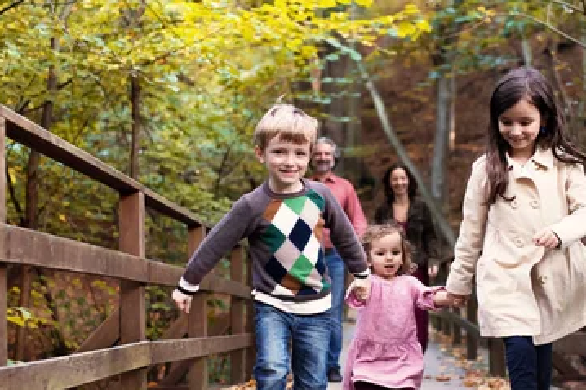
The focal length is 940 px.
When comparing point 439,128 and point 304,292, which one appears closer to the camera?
point 304,292

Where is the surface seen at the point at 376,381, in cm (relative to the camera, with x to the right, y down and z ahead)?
(41, 91, 456)

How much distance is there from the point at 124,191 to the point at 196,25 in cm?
356

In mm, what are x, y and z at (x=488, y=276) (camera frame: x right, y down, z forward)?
(854, 356, 4074)

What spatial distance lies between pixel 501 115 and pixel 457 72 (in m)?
9.51

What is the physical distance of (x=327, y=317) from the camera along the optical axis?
4.40m

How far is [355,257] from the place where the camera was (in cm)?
448

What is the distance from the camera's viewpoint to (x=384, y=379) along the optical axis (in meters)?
4.57

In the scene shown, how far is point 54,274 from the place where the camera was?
32.0ft

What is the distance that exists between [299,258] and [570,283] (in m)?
1.20

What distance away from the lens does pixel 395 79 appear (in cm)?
2206

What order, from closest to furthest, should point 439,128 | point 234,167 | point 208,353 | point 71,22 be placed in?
point 208,353 → point 71,22 → point 234,167 → point 439,128

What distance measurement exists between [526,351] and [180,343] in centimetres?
259

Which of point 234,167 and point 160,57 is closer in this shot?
point 160,57

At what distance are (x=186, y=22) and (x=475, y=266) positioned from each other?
15.2 ft

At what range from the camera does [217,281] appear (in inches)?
284

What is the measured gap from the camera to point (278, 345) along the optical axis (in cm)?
421

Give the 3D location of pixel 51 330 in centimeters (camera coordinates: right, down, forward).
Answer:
(-233, 131, 914)

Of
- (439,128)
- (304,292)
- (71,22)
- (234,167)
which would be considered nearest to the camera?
(304,292)

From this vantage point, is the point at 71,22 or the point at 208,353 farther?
the point at 71,22

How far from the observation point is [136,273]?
16.2ft

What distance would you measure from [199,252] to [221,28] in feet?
14.8

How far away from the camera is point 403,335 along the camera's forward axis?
15.4 feet
